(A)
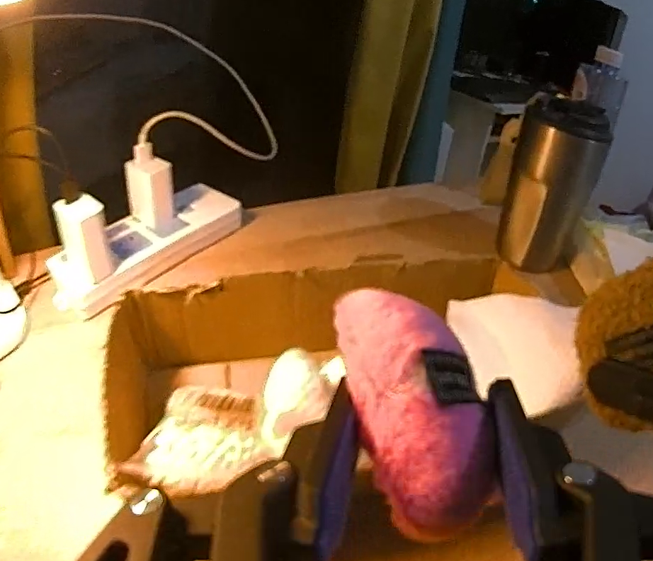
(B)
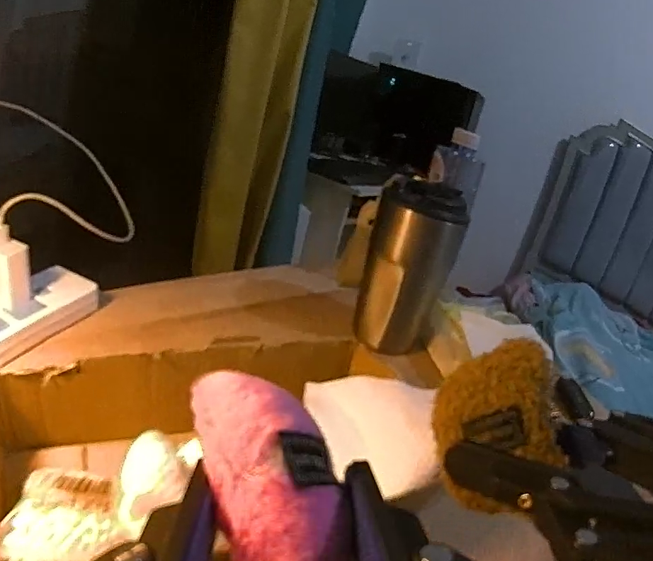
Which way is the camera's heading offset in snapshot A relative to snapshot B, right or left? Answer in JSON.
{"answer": "left"}
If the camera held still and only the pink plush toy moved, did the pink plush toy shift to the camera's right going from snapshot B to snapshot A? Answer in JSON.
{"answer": "yes"}
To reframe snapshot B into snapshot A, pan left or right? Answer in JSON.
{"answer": "left"}
